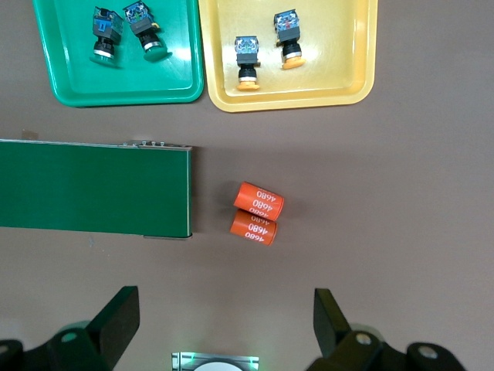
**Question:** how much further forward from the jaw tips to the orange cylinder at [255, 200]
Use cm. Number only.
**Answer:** 35.9

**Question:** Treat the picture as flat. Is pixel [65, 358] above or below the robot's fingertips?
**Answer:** below

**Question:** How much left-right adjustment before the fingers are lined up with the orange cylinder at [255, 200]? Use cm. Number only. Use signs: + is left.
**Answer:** -2.5

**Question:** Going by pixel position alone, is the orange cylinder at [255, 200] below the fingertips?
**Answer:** no

